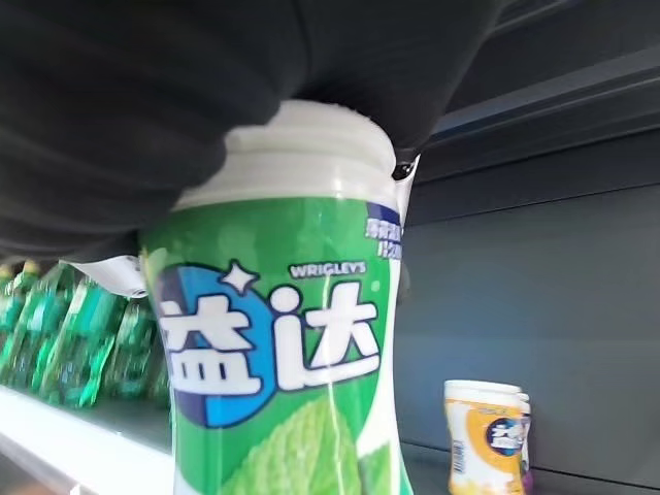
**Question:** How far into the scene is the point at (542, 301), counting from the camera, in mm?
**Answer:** 378 mm

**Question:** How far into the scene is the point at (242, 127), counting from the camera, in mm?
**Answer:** 59 mm

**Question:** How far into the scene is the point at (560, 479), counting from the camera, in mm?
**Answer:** 316 mm

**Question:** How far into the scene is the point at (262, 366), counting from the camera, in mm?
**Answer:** 60 mm

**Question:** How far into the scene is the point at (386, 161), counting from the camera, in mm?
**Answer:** 70 mm

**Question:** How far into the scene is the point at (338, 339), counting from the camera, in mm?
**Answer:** 63 mm

